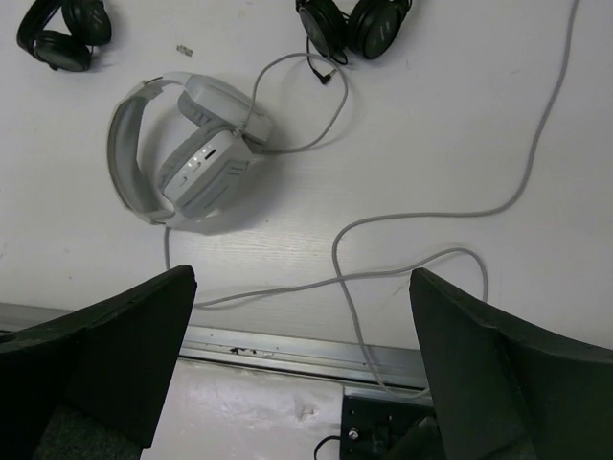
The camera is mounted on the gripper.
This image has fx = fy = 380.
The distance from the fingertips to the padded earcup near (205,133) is 27.4cm.
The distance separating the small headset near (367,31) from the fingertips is 36.9cm.
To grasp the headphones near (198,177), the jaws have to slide left.
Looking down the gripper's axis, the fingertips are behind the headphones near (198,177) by 19.9cm.
